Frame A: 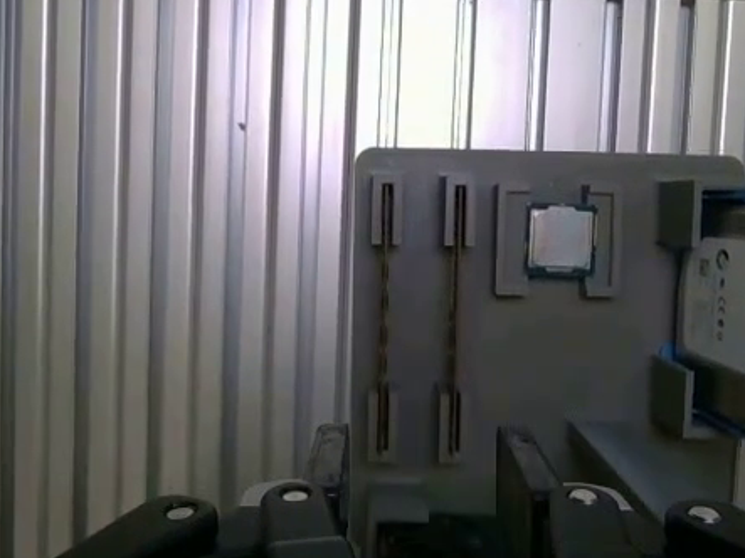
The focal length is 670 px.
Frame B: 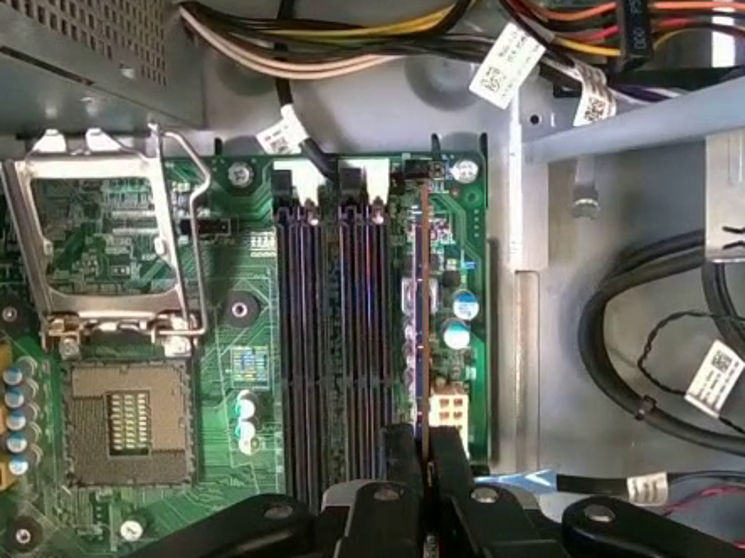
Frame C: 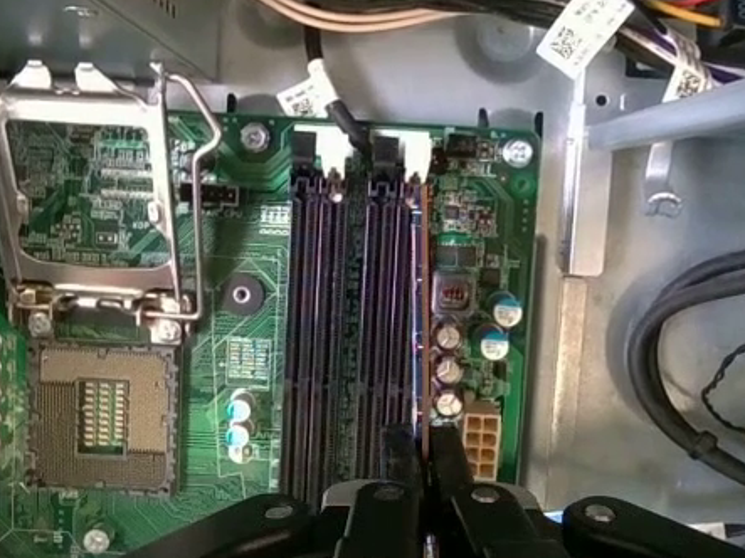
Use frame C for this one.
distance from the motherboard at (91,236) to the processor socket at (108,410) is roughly five centimetres
